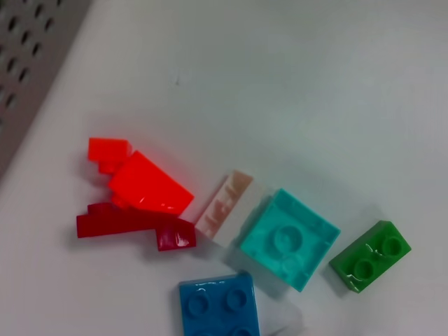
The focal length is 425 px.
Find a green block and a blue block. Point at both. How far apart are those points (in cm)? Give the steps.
Green block: at (370, 255), depth ≈ 18.6 cm
Blue block: at (218, 305), depth ≈ 17.8 cm
Difference across the image ≈ 6.9 cm
Depth difference = 18.6 − 17.8 = 0.8 cm
Distance = √(difference across the image² + depth difference²) = √(6.9² + 0.8²) = 6.9 cm
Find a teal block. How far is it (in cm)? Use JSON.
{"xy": [290, 238], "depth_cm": 18.4}
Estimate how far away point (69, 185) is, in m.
0.19
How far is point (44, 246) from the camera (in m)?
0.18
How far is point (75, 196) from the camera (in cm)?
18.8
